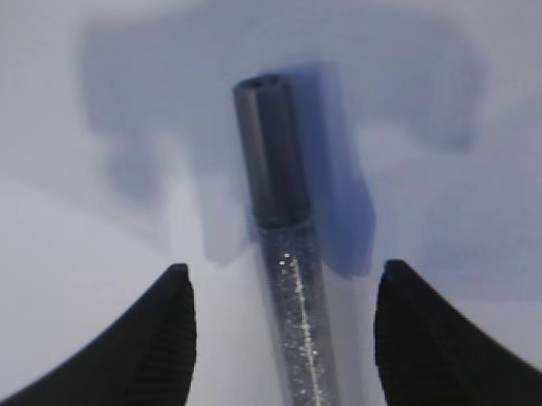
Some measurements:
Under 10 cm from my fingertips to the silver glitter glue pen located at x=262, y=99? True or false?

True.

